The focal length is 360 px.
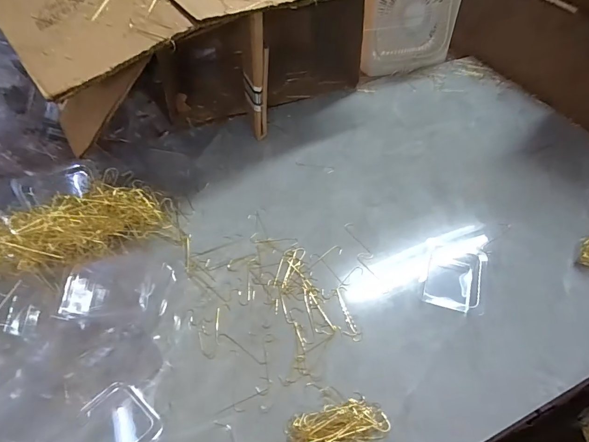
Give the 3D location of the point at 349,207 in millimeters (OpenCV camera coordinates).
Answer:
(80, -18, 515)

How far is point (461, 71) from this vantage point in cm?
76.7

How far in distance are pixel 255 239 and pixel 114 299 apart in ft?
0.587

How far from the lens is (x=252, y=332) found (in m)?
0.402

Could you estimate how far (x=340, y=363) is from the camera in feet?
1.227

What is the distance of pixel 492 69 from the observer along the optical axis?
75.5 cm

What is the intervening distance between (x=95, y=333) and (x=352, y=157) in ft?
1.397

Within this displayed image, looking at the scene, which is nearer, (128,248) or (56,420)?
(56,420)

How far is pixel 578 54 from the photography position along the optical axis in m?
0.628

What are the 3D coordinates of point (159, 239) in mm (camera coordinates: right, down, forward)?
(-177, 25, 490)

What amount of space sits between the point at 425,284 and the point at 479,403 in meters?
0.136

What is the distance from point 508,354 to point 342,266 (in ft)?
0.682

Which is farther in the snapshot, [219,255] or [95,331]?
[219,255]

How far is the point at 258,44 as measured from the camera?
523 mm

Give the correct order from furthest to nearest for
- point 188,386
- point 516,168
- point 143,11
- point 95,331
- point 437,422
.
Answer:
point 516,168 → point 143,11 → point 95,331 → point 188,386 → point 437,422

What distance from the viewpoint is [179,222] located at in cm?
52.0

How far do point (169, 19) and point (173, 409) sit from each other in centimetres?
42.3

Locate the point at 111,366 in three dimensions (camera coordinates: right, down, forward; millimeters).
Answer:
(-193, 155, 392)

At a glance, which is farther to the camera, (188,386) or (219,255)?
(219,255)

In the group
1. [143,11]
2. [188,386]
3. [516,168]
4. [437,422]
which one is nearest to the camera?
[437,422]

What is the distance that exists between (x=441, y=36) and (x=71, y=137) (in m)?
0.733

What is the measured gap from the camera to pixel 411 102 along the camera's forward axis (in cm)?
68.5

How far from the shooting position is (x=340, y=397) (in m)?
0.352
